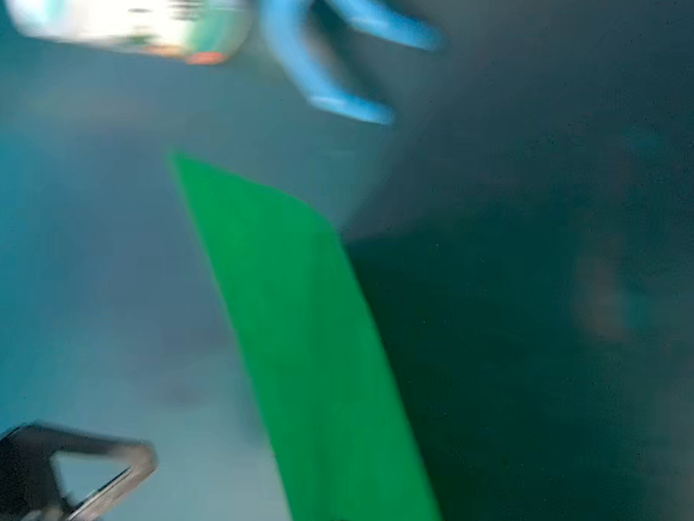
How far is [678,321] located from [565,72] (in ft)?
0.256

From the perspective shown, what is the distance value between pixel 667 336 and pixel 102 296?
1.264 feet

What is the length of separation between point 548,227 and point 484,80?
53 millimetres

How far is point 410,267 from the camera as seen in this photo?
0.210 meters

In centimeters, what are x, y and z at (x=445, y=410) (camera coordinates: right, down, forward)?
(3.9, 5.6, 20.6)

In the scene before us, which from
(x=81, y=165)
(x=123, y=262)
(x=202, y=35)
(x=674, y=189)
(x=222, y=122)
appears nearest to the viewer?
(x=674, y=189)

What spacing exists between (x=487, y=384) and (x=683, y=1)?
0.410ft

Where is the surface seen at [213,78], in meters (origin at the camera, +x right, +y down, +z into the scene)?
(-0.076, -0.095, 0.281)

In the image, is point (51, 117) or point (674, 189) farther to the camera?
point (51, 117)

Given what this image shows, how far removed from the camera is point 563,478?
0.586ft

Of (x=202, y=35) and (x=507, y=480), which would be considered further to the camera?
(x=202, y=35)

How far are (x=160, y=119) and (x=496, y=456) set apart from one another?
10.50 inches

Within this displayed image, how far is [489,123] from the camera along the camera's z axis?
0.605 ft

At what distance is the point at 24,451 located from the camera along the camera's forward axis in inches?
10.17

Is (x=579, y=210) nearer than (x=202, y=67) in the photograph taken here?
Yes

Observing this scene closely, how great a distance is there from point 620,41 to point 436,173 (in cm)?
6.9

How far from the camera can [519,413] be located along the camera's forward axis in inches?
7.36

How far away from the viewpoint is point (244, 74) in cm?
26.3

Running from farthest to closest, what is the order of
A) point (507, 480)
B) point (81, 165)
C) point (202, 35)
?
point (81, 165) > point (202, 35) > point (507, 480)

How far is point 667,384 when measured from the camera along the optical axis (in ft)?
0.517

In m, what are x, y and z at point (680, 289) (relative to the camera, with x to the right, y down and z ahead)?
(0.095, 0.008, 0.153)

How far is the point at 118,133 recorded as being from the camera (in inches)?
14.30

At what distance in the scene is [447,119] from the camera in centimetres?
19.4
